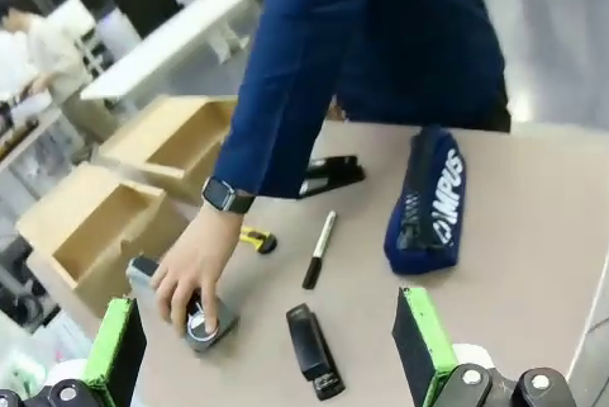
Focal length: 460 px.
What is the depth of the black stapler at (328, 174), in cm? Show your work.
Actual size: about 5.1 cm
Edges: (324, 159), (333, 189)
Size in pixels = sqrt((333 - 324)^2 + (189 - 159)^2) = 31 px
Distance = focal length * actual size / size in pixels = 460 * 5.1 / 31 = 75.7 cm
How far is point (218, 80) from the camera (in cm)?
373.6
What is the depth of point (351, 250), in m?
0.618
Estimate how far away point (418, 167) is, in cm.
54.1
